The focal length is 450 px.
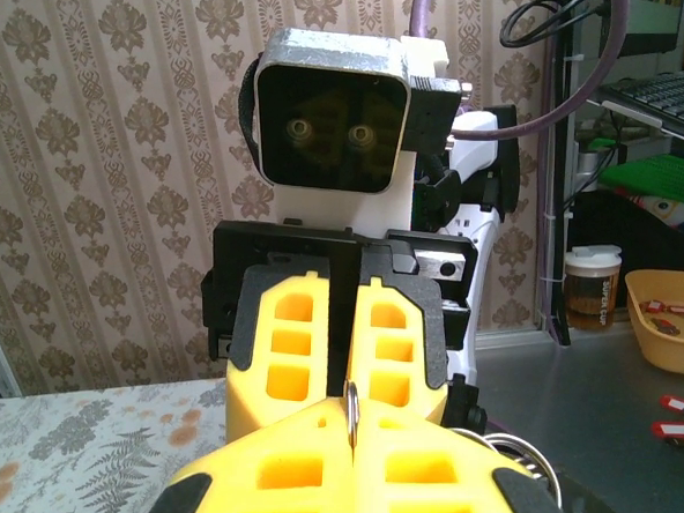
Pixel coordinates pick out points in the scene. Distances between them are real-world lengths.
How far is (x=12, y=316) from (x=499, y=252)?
871 millimetres

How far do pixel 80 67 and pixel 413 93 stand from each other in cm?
70.6

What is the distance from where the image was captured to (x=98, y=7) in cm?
62.6

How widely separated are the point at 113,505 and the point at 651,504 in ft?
2.010

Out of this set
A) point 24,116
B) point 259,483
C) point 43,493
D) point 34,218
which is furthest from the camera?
point 34,218

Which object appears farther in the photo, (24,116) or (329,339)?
(24,116)

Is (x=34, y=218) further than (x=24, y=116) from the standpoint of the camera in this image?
Yes

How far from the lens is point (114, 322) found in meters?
0.809

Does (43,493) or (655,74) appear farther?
(655,74)

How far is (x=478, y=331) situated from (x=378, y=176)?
724mm

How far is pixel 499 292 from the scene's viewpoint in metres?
0.788

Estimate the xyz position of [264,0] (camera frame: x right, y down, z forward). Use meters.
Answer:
(-0.108, -0.356, 0.621)

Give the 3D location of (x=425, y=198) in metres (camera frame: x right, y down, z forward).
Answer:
(0.051, -0.036, 0.277)

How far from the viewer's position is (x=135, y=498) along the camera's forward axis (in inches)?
21.78

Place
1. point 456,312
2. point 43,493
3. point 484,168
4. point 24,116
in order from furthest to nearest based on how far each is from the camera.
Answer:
point 24,116 → point 43,493 → point 484,168 → point 456,312

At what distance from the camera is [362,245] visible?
15.6 cm

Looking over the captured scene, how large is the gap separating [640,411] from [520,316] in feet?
0.807

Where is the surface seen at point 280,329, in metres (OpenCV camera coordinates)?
(-0.017, 0.020, 0.124)

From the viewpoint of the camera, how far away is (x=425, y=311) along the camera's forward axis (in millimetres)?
134

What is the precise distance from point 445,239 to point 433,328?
0.052 m

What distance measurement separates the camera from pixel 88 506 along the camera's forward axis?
550 mm

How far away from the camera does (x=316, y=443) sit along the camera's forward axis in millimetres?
73

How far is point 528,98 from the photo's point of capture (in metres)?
0.675
